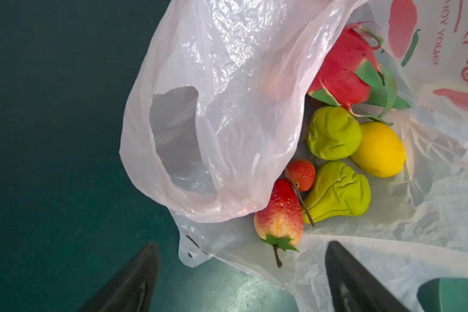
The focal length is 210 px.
[request] In image terms, which way, right or left, should the gripper shift to go from the strawberry near [279, 223] over to the round yellow toy lemon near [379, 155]?
[reply] right
[request] If the camera wanted to lean toward the round yellow toy lemon, which way would it lean, right or left?
[reply] right
